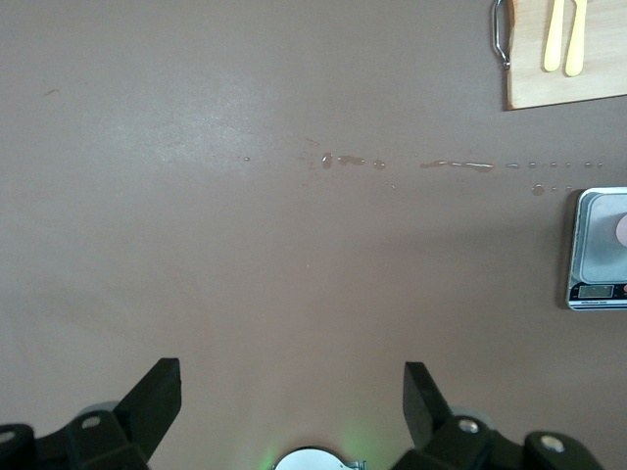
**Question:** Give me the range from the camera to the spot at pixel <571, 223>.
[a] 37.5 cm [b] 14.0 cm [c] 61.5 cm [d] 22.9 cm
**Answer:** c

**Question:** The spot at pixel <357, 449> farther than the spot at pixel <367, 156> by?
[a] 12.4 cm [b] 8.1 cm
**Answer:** a

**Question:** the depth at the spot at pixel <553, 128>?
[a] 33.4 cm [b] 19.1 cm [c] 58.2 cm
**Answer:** c

